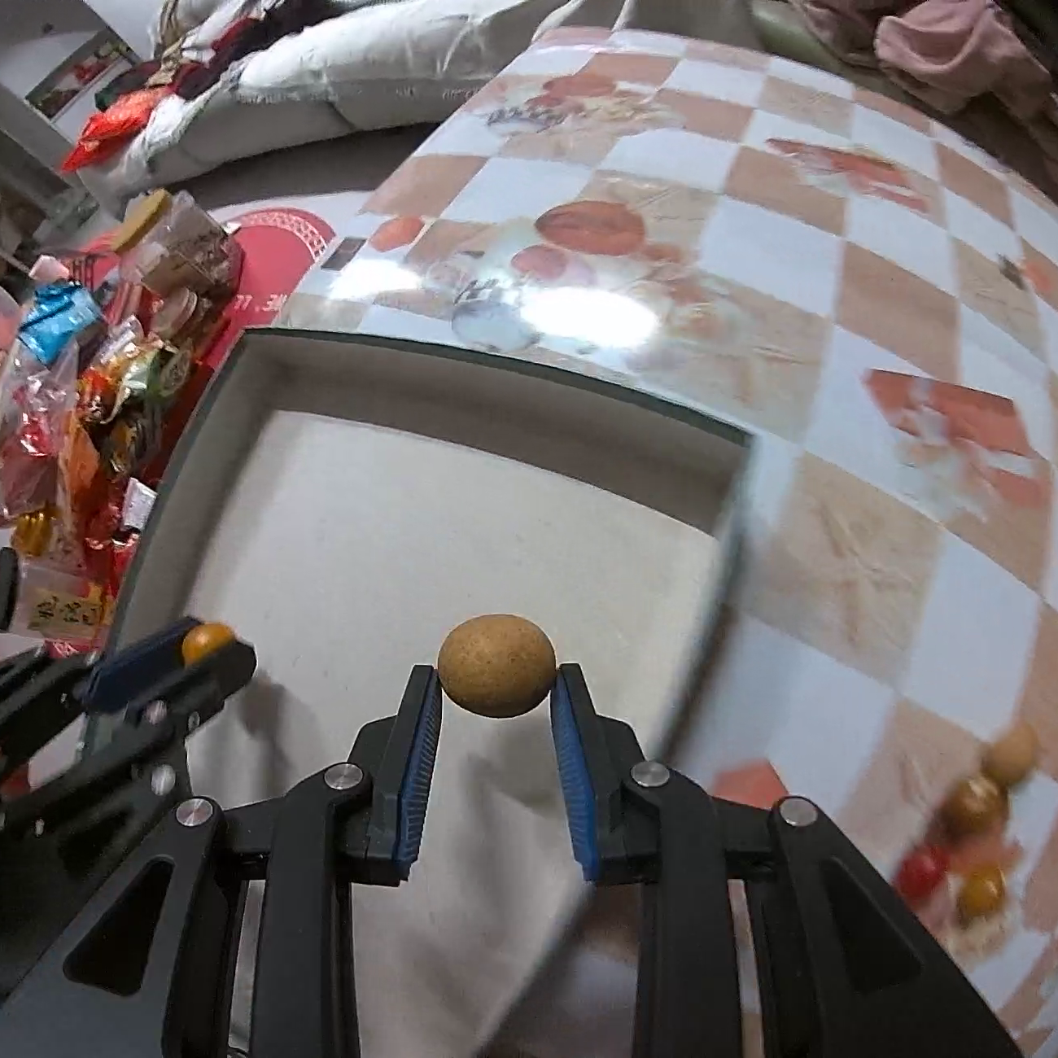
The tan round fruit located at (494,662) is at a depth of 11 centimeters.
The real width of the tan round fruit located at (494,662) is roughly 3 centimeters.
